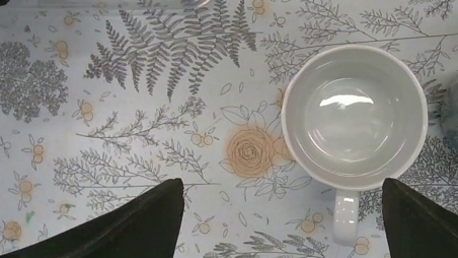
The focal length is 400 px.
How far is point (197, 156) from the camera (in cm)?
34.2
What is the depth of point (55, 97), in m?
0.356
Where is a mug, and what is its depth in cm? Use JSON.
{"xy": [356, 118], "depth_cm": 32.4}
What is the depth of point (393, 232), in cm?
13.4
